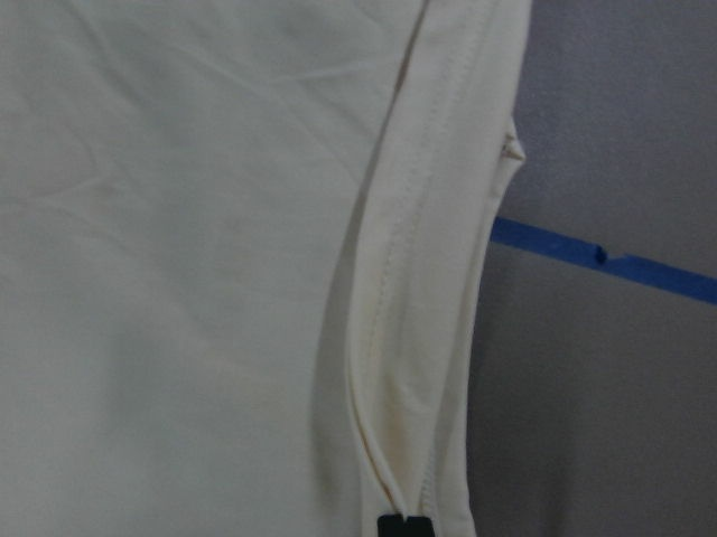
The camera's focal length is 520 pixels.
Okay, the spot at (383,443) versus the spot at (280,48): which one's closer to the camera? The spot at (383,443)
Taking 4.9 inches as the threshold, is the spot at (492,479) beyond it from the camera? Yes
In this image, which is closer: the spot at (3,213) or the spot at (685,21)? The spot at (3,213)
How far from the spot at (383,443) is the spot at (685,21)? 8.3 inches
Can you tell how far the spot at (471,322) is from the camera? 7.1 inches
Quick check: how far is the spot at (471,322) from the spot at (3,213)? 6.5 inches
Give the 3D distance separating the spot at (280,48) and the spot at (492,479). 7.0 inches
